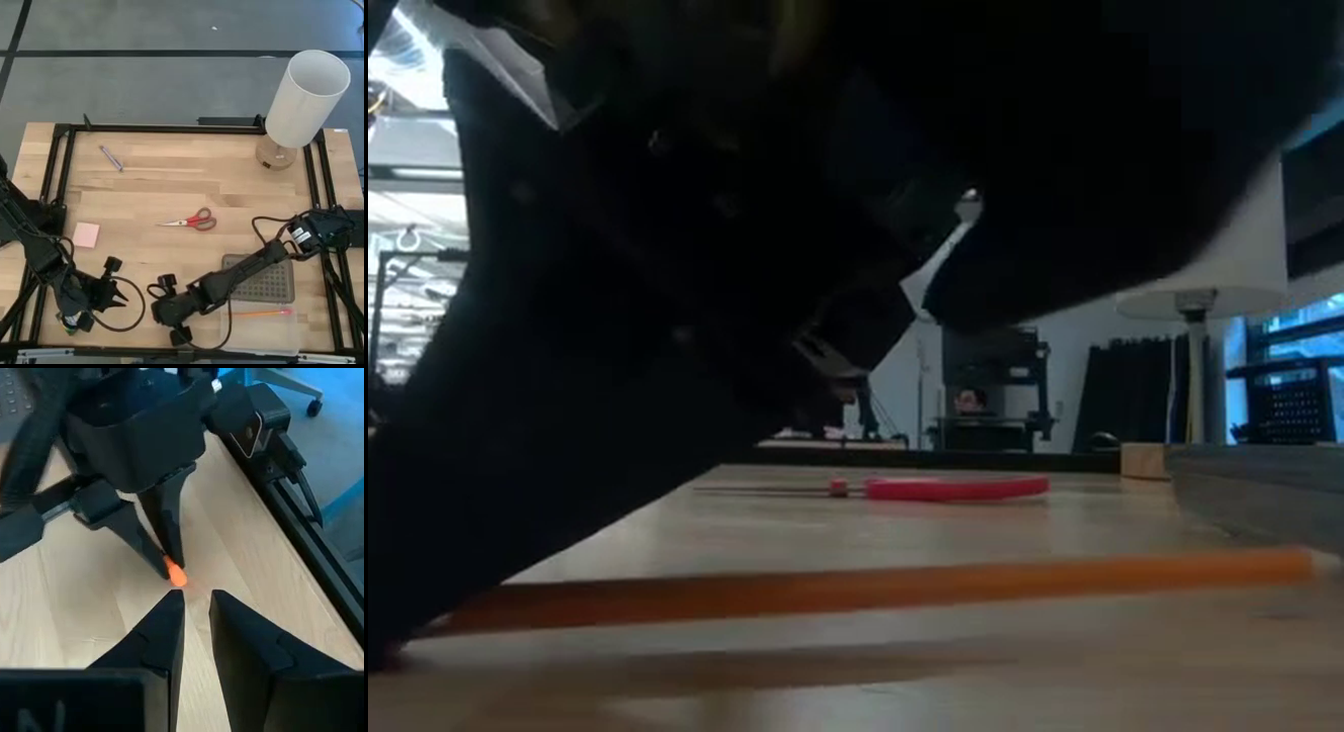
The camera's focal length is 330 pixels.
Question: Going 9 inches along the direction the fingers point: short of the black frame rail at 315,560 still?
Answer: no

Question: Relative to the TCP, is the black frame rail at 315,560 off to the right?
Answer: yes

